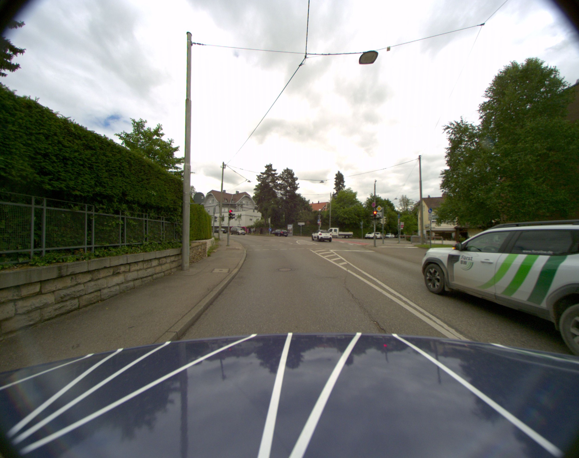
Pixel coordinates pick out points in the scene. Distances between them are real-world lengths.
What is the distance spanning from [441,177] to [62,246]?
1798 centimetres

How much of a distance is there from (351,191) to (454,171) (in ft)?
121

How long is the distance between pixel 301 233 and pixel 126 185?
43.3 metres

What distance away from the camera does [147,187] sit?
17.7 feet

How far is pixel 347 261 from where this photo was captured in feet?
34.1

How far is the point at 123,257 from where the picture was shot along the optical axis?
15.4 feet

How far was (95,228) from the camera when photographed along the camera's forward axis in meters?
4.13

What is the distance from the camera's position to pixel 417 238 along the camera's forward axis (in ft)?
86.6

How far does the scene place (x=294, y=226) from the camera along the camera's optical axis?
48313 mm

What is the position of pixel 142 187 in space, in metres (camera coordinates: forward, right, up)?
(5.18, -3.76, 1.11)

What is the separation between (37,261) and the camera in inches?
120

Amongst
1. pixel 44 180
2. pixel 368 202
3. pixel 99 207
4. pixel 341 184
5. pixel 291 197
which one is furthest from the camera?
pixel 341 184

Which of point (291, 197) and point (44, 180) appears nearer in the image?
point (44, 180)

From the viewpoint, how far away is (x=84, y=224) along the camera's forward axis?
3879 millimetres

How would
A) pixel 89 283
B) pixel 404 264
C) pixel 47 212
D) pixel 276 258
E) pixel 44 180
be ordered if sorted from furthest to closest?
pixel 276 258
pixel 404 264
pixel 89 283
pixel 47 212
pixel 44 180

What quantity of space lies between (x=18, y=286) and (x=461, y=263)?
7.14m

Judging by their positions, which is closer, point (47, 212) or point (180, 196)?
point (47, 212)

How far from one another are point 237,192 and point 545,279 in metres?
82.3

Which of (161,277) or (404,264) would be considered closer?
(161,277)

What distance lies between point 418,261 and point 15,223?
13.4m

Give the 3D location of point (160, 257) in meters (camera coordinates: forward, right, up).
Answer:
(5.95, -3.81, -0.75)

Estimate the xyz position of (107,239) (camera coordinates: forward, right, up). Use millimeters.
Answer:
(4399, -3960, -185)

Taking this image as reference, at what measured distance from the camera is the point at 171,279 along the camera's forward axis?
634 centimetres
